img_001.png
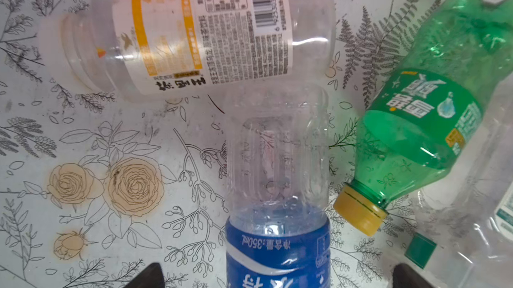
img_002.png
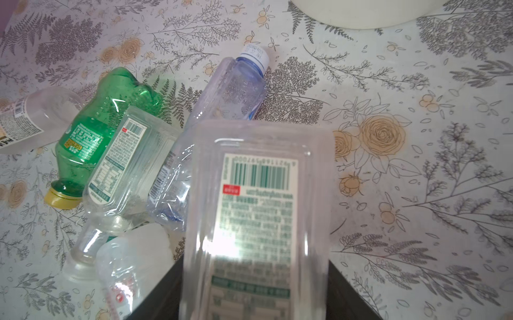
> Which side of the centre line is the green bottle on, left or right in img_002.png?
left
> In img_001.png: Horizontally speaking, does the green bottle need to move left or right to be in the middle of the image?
left
